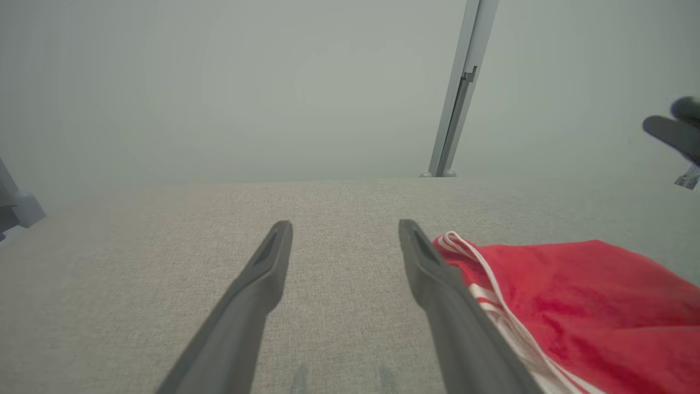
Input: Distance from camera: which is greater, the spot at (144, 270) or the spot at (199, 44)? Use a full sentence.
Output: For the spot at (144, 270) versus the spot at (199, 44), the deeper object is the spot at (199, 44).
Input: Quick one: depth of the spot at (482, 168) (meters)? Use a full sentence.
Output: From where the picture was taken, the spot at (482, 168) is about 0.777 meters away.
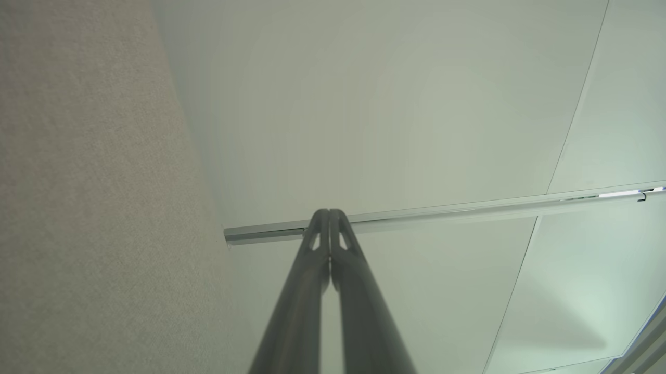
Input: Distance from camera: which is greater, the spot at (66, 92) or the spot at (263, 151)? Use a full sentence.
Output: For the spot at (66, 92) versus the spot at (263, 151), the deeper object is the spot at (263, 151).
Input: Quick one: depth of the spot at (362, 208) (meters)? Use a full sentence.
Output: From where the picture was taken, the spot at (362, 208) is about 0.778 meters away.
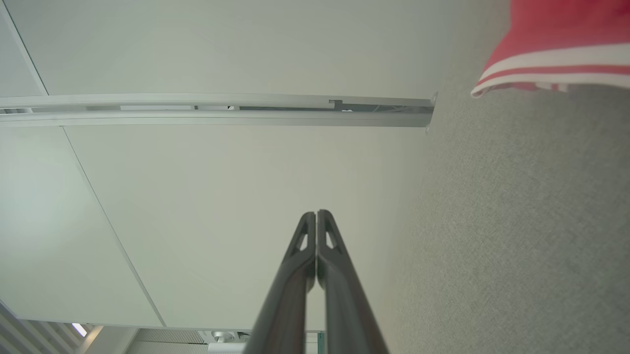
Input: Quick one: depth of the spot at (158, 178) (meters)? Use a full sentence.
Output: From where the picture was taken, the spot at (158, 178) is about 0.760 meters away.
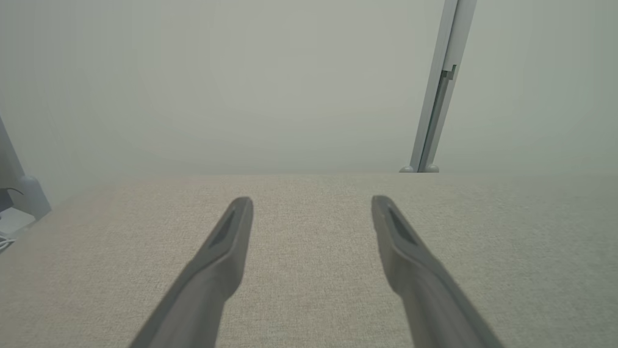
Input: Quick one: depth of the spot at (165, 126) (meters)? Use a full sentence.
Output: From where the picture was taken, the spot at (165, 126) is about 0.707 meters away.
